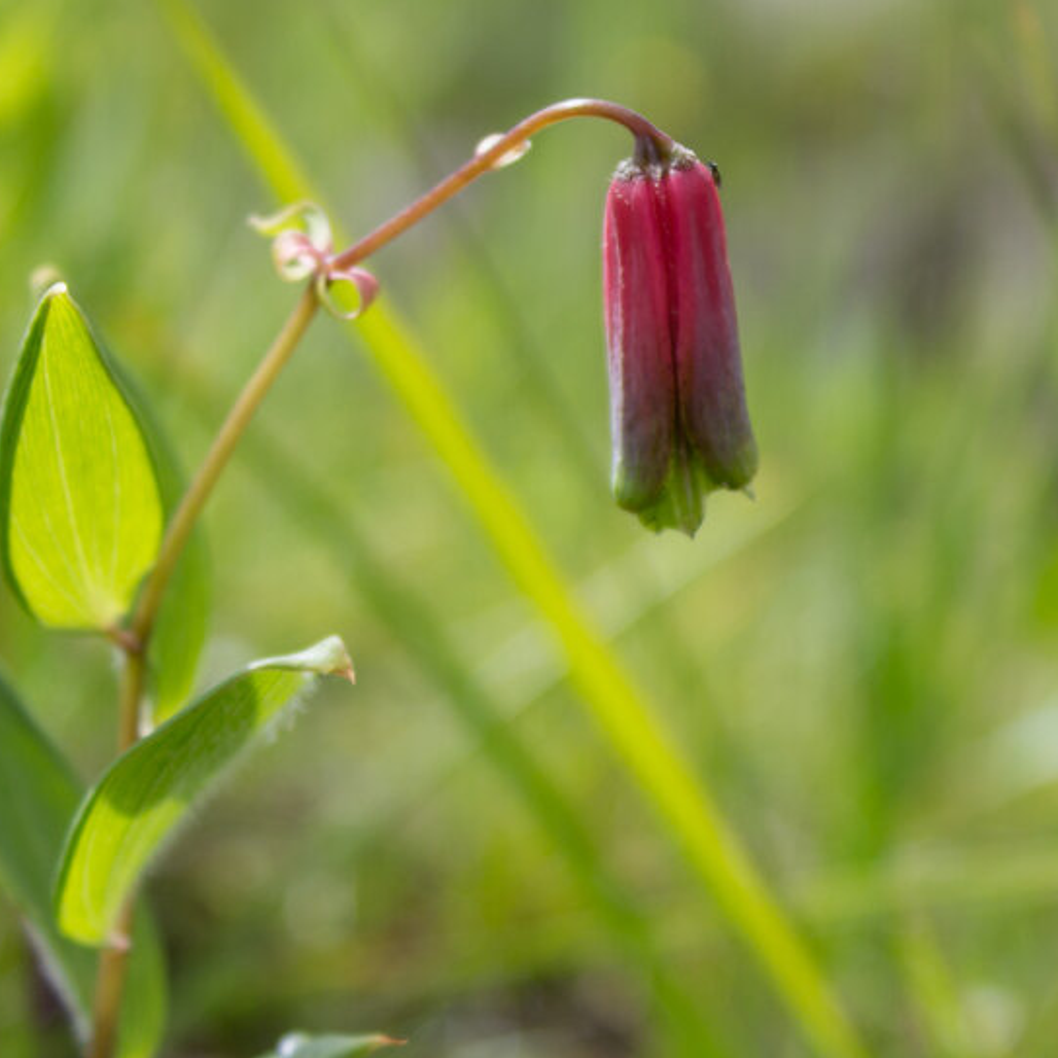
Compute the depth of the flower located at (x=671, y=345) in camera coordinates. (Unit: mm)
183

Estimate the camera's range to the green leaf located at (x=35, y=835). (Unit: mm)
198

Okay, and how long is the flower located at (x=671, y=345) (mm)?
26

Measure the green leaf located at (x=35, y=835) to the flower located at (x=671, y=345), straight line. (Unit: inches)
2.4

